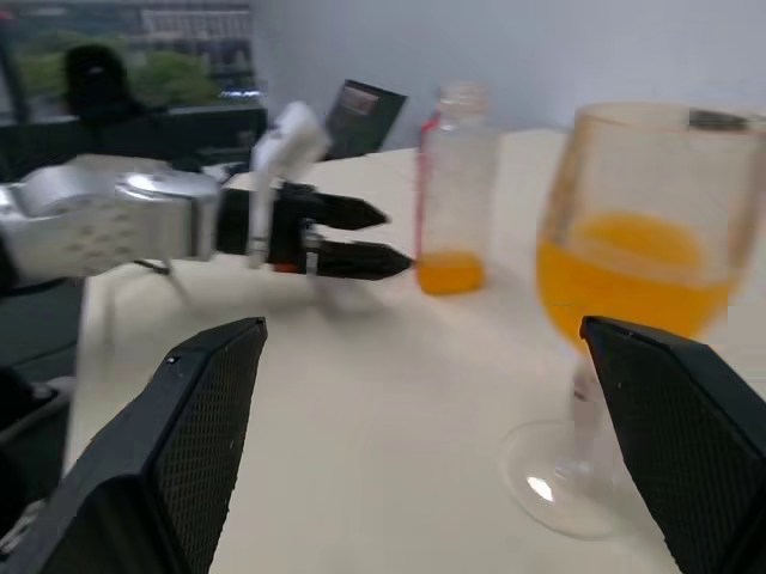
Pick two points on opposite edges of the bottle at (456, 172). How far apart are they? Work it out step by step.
Real size ≈ 16.4 cm
Endpoints: (446, 293), (464, 82)
Apparent size = √((464 - 446)² + (293 - 82)²) = 212 px
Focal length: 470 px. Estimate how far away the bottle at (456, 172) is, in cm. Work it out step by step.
Distance from the camera = focal length · real size / apparent size = 470 · 16.4 / 212 = 36.4 cm
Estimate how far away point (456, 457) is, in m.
0.246
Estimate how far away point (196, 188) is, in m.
0.330
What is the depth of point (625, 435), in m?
0.086
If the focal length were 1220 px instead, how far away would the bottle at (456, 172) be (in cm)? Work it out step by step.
Distance from the camera = focal length · real size / apparent size = 1220 · 16.4 / 212 = 94.4 cm
